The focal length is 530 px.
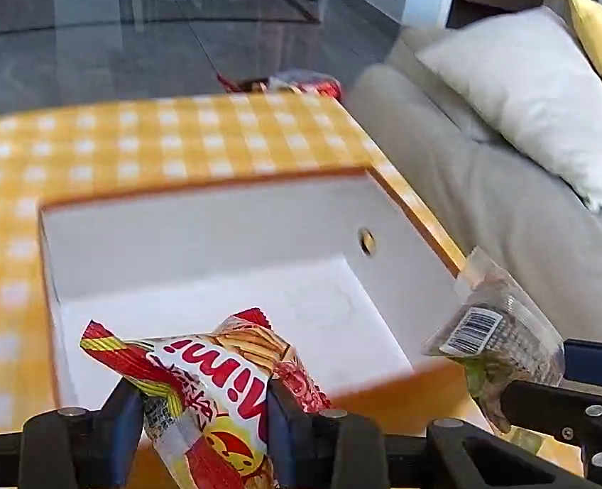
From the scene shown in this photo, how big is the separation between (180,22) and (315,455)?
2.38 metres

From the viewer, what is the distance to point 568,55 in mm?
845

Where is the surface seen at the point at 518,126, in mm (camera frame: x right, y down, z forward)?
(352, -186, 784)

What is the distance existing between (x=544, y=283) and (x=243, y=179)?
453mm

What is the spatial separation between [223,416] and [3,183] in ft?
1.74

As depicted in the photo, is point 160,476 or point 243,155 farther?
point 243,155

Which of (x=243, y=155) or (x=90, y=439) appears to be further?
(x=243, y=155)

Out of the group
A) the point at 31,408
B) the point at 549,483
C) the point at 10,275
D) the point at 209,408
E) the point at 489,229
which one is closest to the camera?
the point at 549,483

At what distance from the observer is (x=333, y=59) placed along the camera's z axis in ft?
7.01

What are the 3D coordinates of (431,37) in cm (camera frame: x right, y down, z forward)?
(26.3, -39.4, 95.0)

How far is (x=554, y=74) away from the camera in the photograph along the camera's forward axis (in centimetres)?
80.0

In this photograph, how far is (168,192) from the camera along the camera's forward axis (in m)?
0.41

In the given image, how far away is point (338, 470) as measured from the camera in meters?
0.08

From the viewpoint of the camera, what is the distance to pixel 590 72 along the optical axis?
2.750ft

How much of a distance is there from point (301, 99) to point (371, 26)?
6.481 feet

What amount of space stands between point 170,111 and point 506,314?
1.966 feet

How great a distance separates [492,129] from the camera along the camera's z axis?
86.2 centimetres

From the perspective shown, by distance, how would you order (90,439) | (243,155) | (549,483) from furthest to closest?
(243,155) > (90,439) > (549,483)

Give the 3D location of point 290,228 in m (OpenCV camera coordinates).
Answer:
(-0.009, -0.014, 0.491)

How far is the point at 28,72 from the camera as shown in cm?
164.3

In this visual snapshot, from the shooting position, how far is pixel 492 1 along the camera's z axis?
3.13m

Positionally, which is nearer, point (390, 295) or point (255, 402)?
point (255, 402)

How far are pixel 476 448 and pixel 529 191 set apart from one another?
2.435 ft
